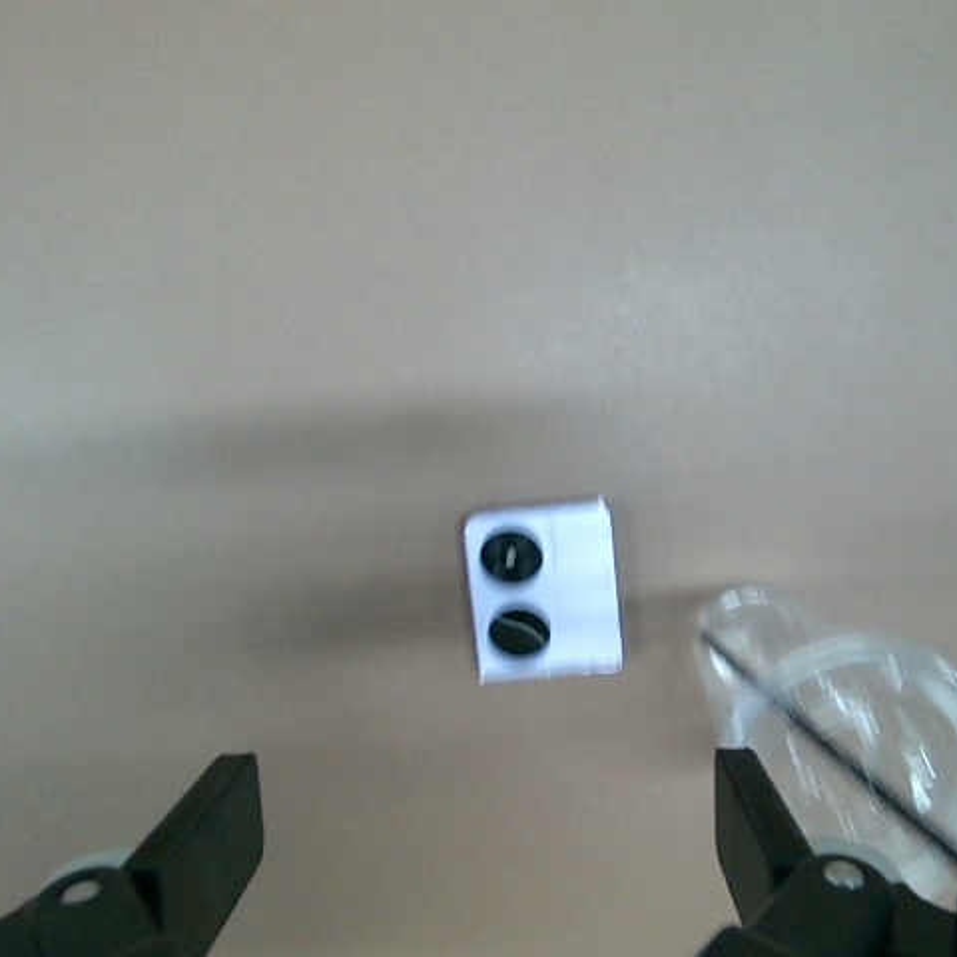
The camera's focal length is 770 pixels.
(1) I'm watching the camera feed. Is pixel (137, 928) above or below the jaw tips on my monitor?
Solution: below
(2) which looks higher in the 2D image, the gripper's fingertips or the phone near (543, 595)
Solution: the phone near (543, 595)
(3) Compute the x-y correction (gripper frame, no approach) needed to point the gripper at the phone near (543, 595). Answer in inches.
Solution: right: 0.6 in and down: 1.0 in
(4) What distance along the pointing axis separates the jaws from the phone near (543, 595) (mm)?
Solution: 228 mm
